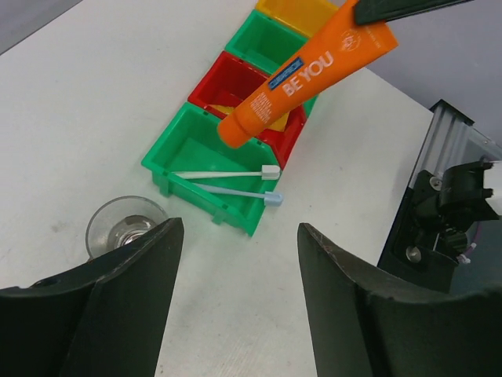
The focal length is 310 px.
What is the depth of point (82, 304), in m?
0.066
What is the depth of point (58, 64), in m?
0.504
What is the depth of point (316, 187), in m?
0.543
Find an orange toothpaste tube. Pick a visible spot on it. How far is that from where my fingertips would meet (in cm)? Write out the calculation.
Where the fingertips would meet: at (238, 227), depth ≈ 14.9 cm
Orange toothpaste tube: at (342, 47), depth ≈ 21.2 cm
Ahead = object depth − fingertip depth = 21.2 − 14.9 = 6.3 cm
Right of the fingertips ≈ 6.9 cm
Down from the fingertips ≈ -11.7 cm
Distance = √(ahead² + right² + down²) = √(6.3² + 6.9² + (-11.7)²) = 15.0 cm
